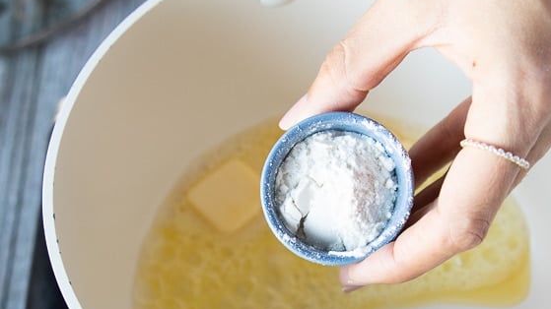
Prompt: Is the separation between the thin gold ring and the camera under 20 cm? Yes or no?
Response: No.

Prompt: What's the distance to the surface at 232,307 from the camera position? No need to be exact.
Response: Approx. 52 cm.

Prompt: What is the depth value of the pat of butter? No need to be exact.
Response: Approx. 53 cm.

Prompt: distance from camera to the surface at 19,243? No need to be exact.
Response: Approx. 59 cm.

Prompt: i need the depth for the small blue bowl
No need to be exact.
Response: Approx. 45 cm.

Prompt: For this image, determine the depth of the surface at 79,17. No need to be exact.
Response: Approx. 62 cm.

Prompt: Find the distance between the surface at 89,99 and the camera. No need to be exact.
Response: Approx. 47 cm.

